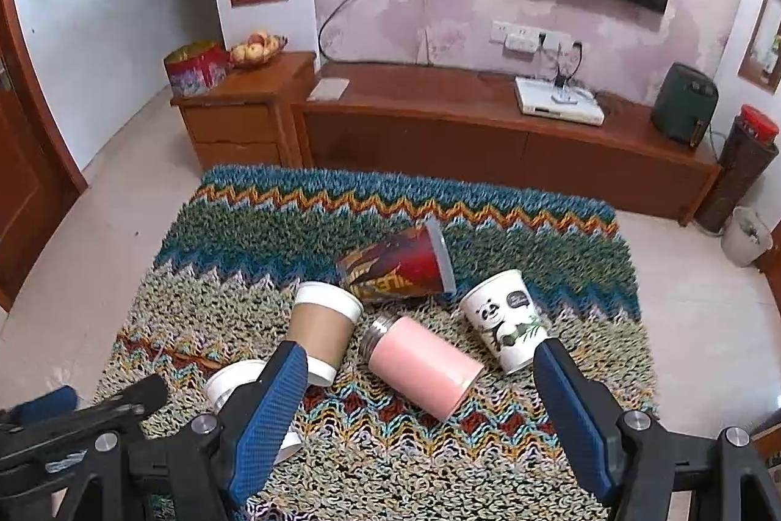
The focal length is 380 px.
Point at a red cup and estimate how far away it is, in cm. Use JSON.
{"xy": [407, 265], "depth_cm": 36.9}
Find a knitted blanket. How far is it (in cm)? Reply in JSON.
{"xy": [397, 507], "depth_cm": 27.5}
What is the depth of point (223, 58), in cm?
114.0
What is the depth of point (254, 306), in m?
0.40
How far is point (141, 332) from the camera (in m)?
0.36
